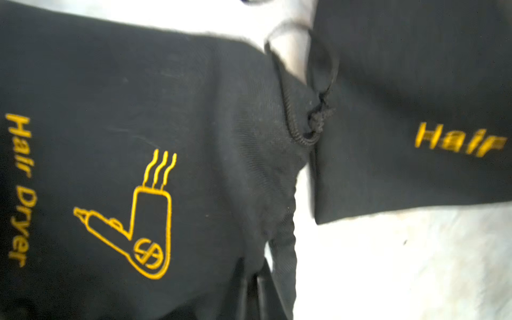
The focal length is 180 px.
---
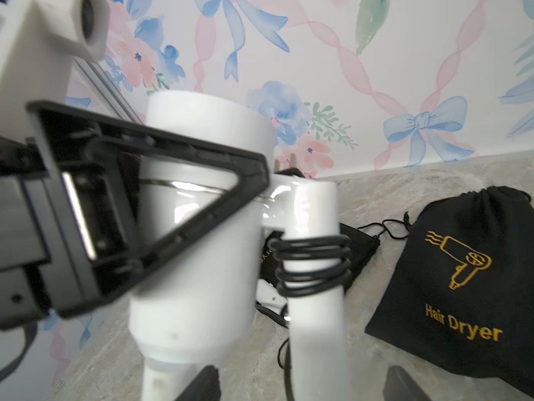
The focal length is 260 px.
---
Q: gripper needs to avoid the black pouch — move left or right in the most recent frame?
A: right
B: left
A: B: left
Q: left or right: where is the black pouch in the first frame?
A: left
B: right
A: B: right
